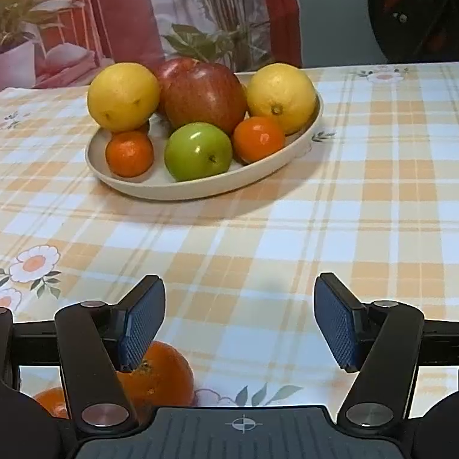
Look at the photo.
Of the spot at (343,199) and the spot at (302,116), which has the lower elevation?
the spot at (343,199)
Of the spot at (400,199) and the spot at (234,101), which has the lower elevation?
the spot at (400,199)
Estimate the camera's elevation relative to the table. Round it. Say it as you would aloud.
seventeen centimetres
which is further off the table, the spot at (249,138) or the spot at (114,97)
the spot at (114,97)
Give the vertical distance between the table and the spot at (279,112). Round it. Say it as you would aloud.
three centimetres
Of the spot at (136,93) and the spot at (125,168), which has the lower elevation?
the spot at (125,168)
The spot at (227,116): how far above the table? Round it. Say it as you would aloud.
four centimetres
